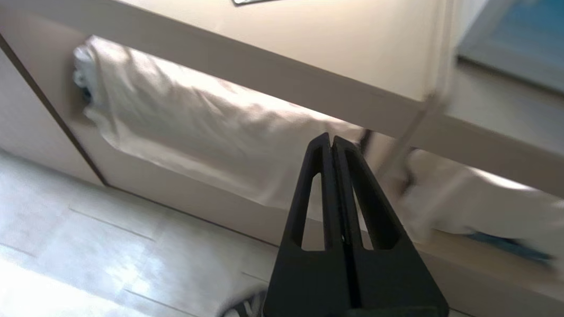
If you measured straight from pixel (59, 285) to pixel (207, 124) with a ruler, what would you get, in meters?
0.773 m
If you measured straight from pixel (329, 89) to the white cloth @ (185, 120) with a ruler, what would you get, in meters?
0.513 m
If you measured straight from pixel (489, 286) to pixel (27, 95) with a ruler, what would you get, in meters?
1.325 m
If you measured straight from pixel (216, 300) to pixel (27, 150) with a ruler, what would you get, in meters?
0.837 m
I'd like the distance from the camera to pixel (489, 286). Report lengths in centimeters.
93.9 cm
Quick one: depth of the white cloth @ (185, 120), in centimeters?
92.6 cm
